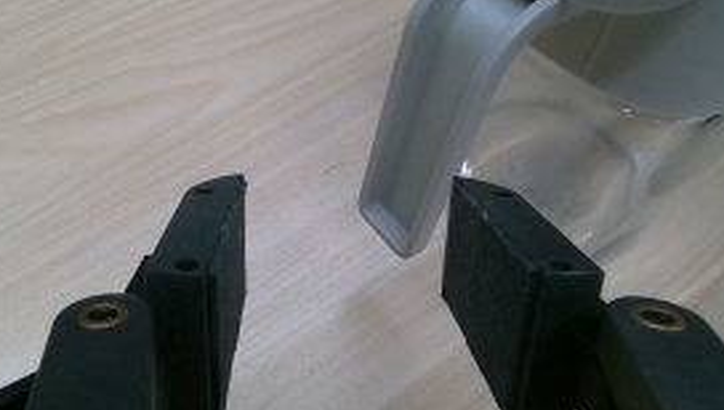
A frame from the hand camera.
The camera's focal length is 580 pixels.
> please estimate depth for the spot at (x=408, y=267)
It's about 17.8 centimeters away.
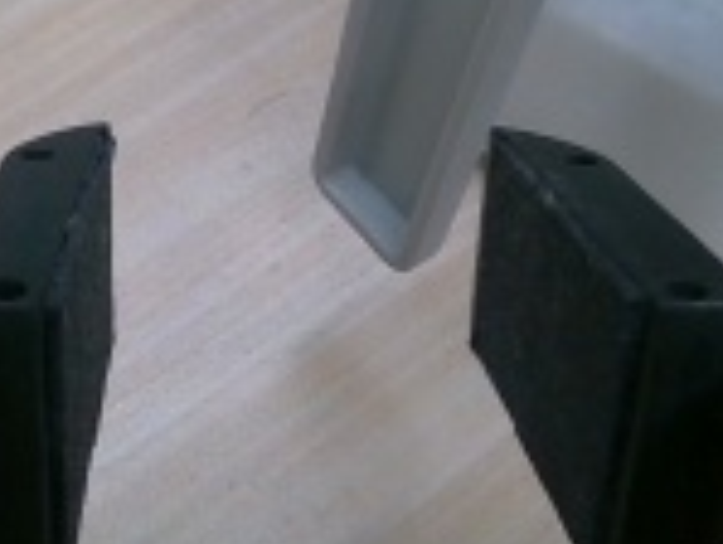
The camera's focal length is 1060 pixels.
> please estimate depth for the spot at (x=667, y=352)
It's about 8.2 centimeters away.
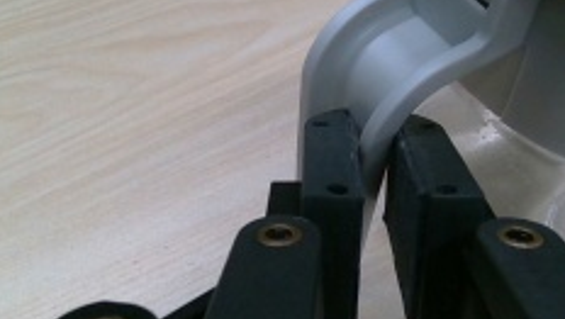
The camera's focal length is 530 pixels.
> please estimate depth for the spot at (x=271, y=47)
It's about 21.9 centimeters away.
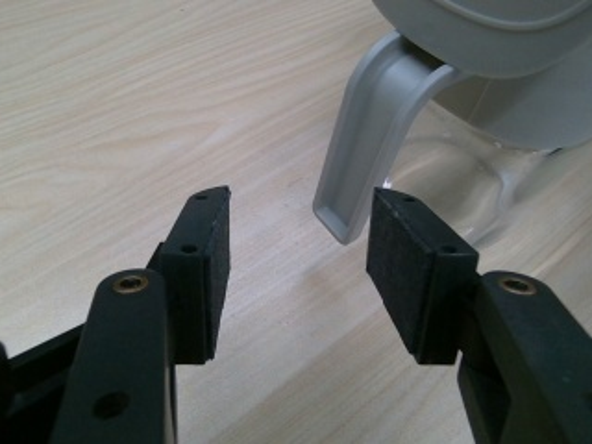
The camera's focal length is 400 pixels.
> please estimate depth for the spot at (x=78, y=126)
It's about 21.2 centimeters away.
